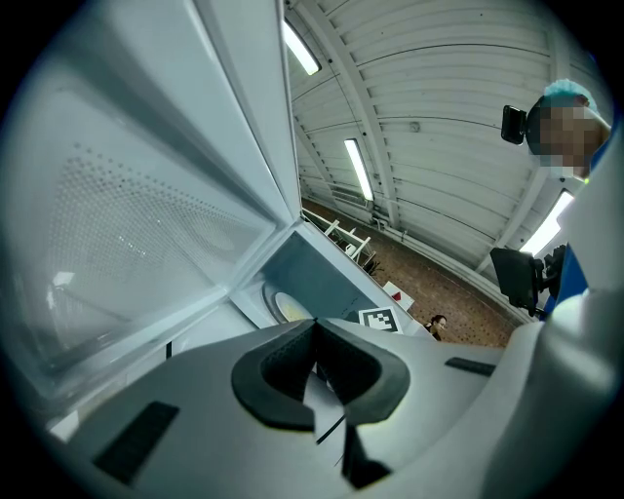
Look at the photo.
The spot at pixel (251, 244) is at a depth of 202mm.
The spot at pixel (421, 227) is at a depth of 2606mm.
As for the spot at pixel (194, 322) and the spot at pixel (413, 226), the farther away is the spot at pixel (413, 226).
The spot at pixel (250, 260) sits 242mm from the camera.
Out of the spot at pixel (223, 316) and the spot at pixel (248, 169), closest to the camera is the spot at pixel (248, 169).
